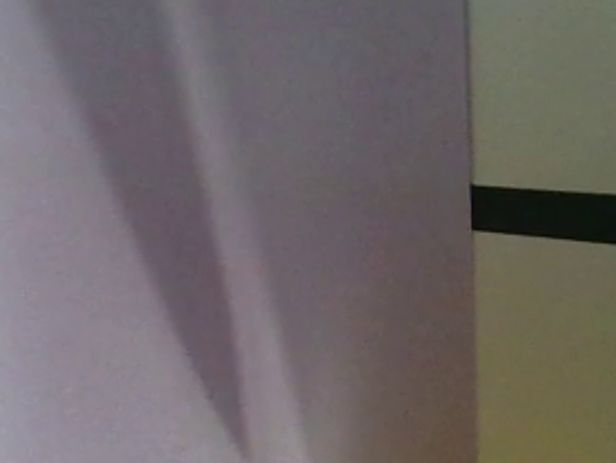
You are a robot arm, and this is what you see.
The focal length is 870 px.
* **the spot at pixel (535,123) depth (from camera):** 0.073 meters
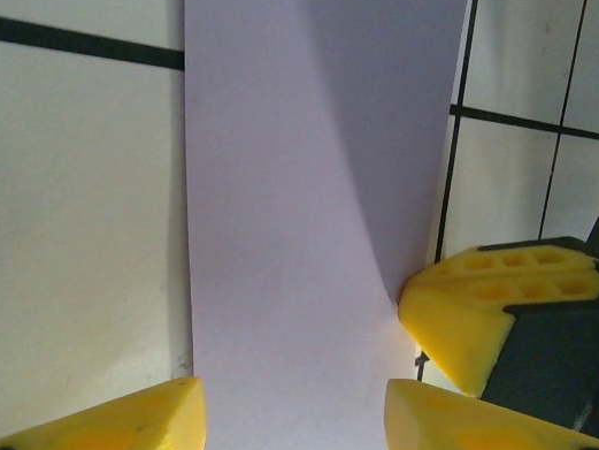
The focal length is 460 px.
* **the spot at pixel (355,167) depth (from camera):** 0.139 meters
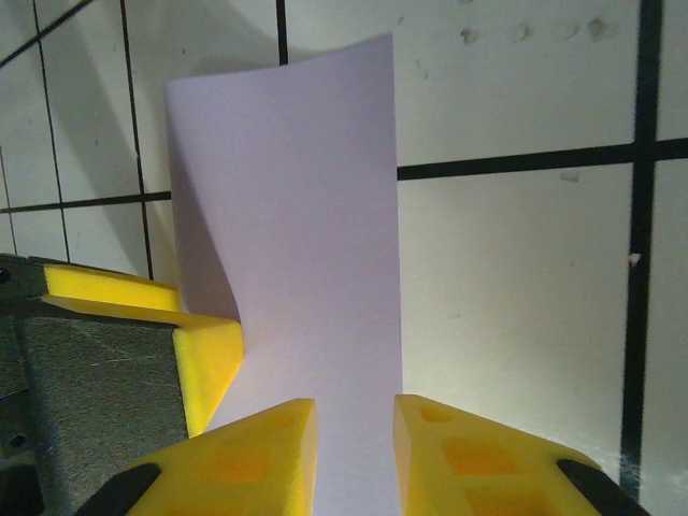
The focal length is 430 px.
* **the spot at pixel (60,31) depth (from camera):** 0.234 meters
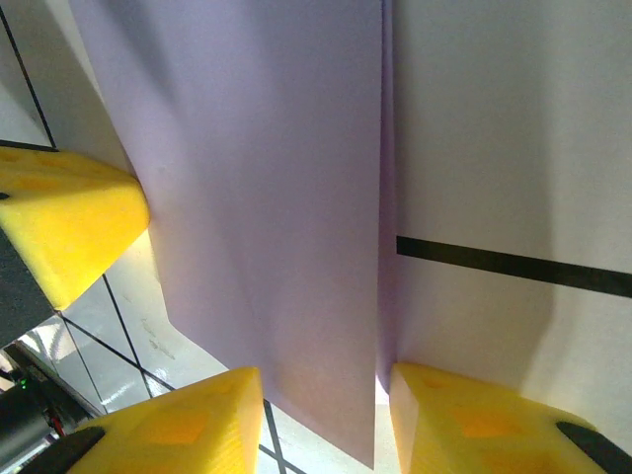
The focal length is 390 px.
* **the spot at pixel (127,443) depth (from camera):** 0.060 meters
